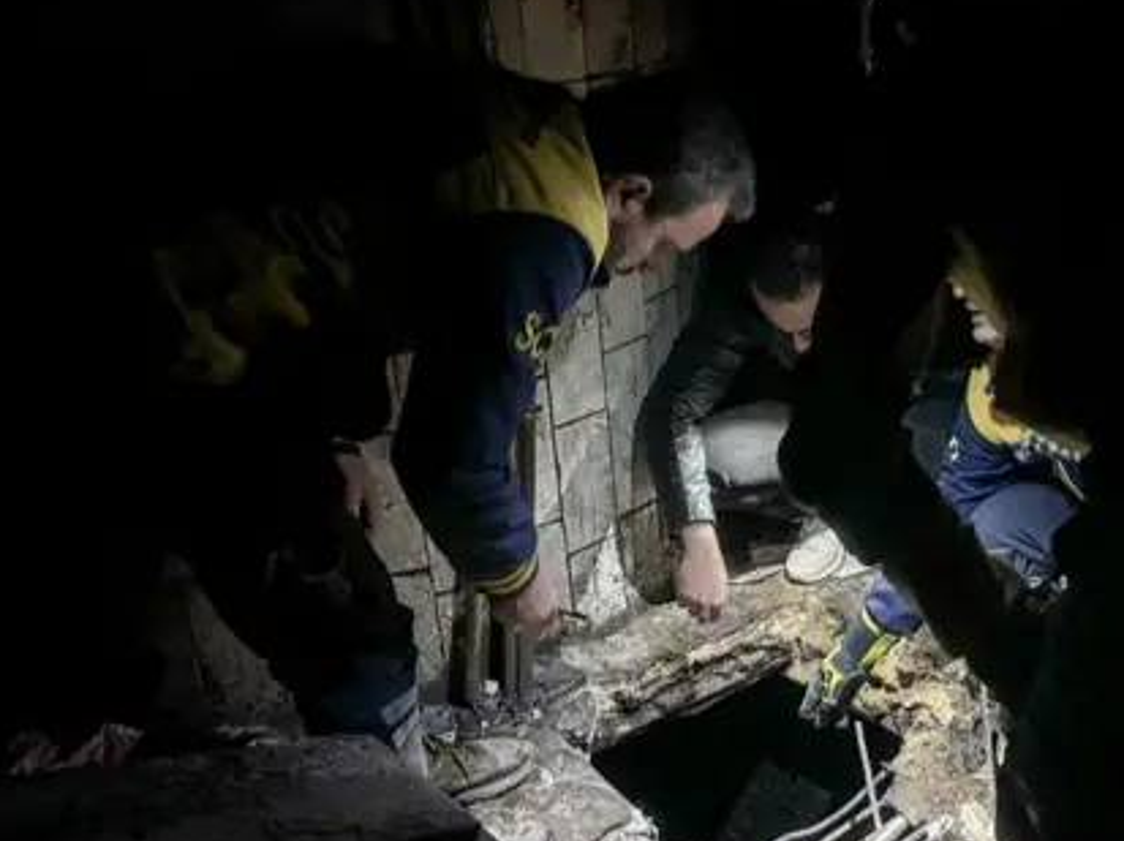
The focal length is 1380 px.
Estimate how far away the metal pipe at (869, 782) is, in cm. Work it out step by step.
Edge pixels: (858, 718), (879, 832)
Real size ~ 33.7 cm
Size in pixels = sqrt((879 - 858)**2 + (832 - 718)**2) = 116 px
Depth = focal length * real size / size in pixels = 1380 * 33.7 / 116 = 400.9 cm
